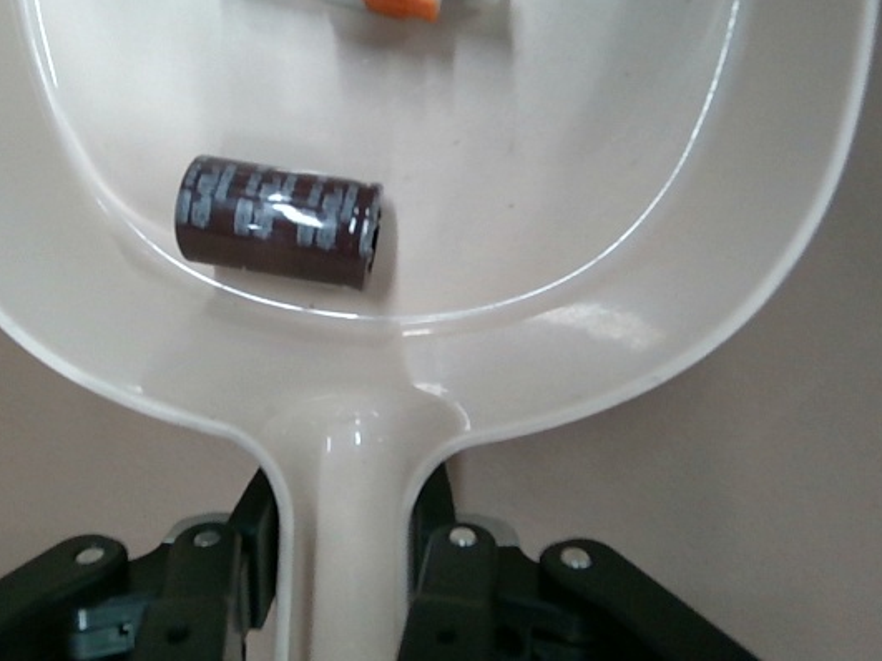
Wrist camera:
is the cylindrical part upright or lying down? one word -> Lying
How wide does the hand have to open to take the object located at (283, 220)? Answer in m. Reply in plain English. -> Just about 0.030 meters.
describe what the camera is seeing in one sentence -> A gripper is at the handle of a shiny off-white pan-like dish holding a dark cylinder with pale printing, with a bit of something orange at the top edge.
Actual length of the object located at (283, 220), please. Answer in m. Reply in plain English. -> Best guess, 0.058 meters.
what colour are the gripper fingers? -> Black, with silver screws
